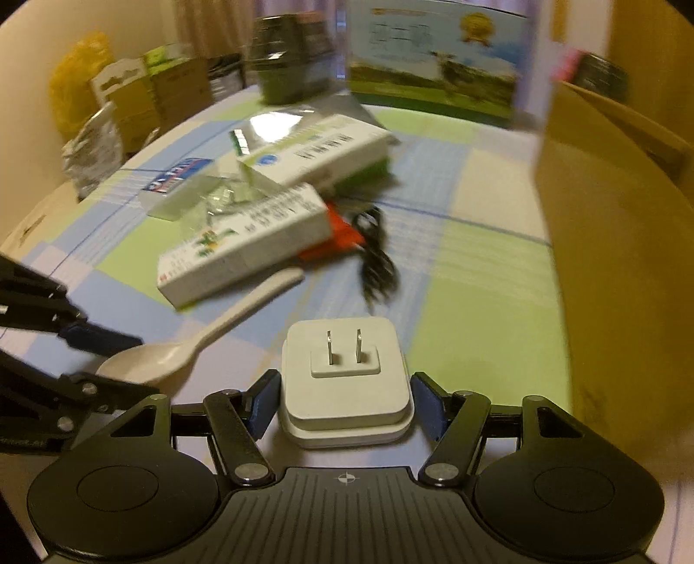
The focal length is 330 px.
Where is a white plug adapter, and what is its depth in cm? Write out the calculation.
Location: (345, 382)
Endpoints: (281, 386), (409, 379)
Apparent size = sqrt((409 - 281)^2 + (386 - 379)^2) = 128 px
Real size ≈ 5.1 cm
Distance from the camera = focal length * real size / apparent size = 330 * 5.1 / 128 = 13.1 cm
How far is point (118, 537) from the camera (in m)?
0.03
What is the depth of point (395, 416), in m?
0.12
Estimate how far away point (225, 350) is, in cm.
19.0
